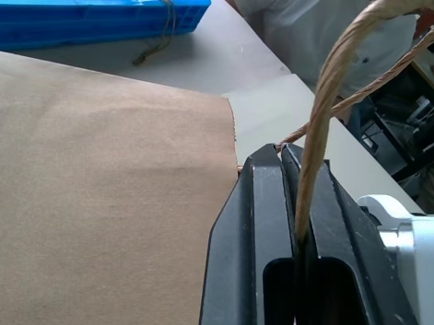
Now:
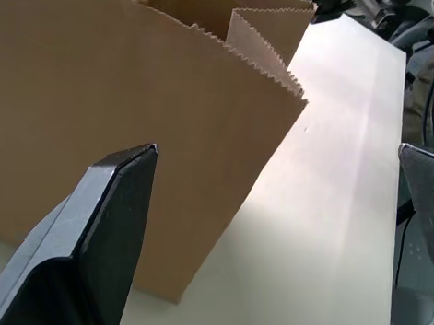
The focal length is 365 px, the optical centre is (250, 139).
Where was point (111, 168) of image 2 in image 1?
on the gripper
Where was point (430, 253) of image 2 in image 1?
on the gripper
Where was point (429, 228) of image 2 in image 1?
on the gripper
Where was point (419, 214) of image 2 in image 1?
on the gripper
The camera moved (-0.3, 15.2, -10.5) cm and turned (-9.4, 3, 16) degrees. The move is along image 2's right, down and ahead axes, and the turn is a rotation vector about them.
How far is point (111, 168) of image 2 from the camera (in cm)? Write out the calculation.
Match in image 1: it moves with the camera, so can't triangulate
Depth by eye ≈ 7.7 cm
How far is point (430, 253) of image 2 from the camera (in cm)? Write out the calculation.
Match in image 1: it moves with the camera, so can't triangulate
Depth by eye ≈ 8.9 cm
